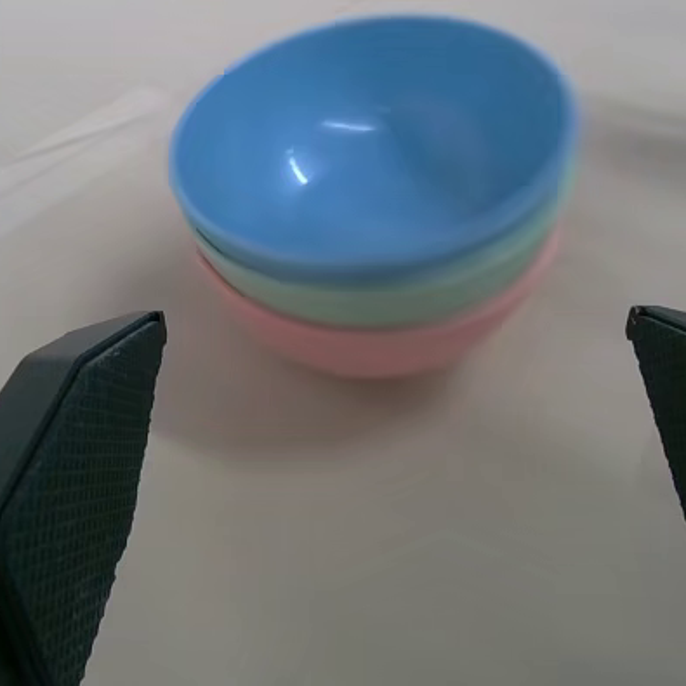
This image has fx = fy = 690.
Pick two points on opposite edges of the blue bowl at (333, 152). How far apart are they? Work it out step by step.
Actual span ≈ 13.2 cm
Endpoints: (170, 176), (574, 119)
Span in the image = sqrt((574 - 170)^2 + (176 - 119)^2) = 408 px
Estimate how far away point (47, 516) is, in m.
0.064
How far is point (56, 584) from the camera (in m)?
0.066
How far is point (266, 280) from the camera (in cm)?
19.6
